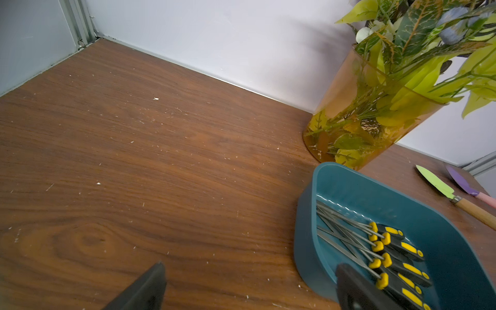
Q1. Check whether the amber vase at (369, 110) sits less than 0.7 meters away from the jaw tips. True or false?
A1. true

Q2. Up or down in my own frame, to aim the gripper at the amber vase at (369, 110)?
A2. up

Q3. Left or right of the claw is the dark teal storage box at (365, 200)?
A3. right

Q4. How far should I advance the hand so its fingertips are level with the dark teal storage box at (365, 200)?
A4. ~16.5 centimeters

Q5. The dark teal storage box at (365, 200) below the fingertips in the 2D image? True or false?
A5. false

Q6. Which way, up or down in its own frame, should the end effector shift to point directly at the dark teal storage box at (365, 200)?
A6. down

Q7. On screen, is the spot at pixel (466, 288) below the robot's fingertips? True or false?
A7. true

